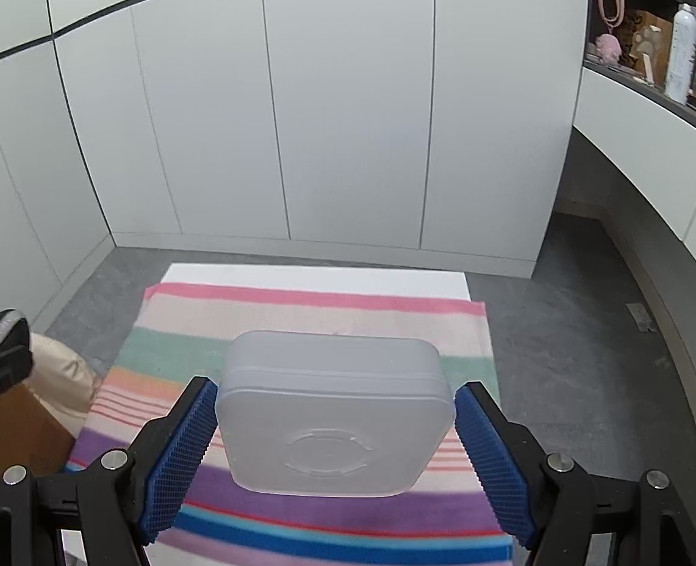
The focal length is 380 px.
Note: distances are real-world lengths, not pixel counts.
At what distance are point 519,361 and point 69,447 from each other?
1116 millimetres

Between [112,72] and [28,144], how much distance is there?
0.413 metres

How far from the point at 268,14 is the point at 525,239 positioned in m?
1.094

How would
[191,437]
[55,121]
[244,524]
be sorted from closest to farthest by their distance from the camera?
[191,437] < [244,524] < [55,121]

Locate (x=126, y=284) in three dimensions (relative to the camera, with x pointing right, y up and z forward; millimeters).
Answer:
(-890, -6, 1333)

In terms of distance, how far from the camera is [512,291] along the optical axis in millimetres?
1266

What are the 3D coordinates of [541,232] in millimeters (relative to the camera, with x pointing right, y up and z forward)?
(673, 174, 1182)

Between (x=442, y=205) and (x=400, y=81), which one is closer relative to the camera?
(x=400, y=81)

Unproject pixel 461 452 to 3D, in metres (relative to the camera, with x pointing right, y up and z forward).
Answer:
(0.135, -0.198, 0.398)

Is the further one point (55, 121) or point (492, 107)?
point (55, 121)

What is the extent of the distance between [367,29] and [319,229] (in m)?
0.705

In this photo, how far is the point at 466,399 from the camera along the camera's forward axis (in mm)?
103

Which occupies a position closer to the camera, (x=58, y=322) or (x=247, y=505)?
(x=247, y=505)

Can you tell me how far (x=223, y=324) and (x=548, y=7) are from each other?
110.7cm

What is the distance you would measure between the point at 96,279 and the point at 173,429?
1653 mm

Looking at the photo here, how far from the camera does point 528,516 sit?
0.060 metres

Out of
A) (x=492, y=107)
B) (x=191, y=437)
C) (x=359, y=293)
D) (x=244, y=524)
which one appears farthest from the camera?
(x=492, y=107)

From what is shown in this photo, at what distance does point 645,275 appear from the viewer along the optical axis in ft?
4.012

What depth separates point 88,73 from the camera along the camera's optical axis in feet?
3.261

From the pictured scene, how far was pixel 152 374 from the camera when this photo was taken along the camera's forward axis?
0.481m

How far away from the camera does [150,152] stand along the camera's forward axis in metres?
1.207

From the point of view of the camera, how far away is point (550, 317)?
1.167 meters

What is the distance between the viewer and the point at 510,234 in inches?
47.78
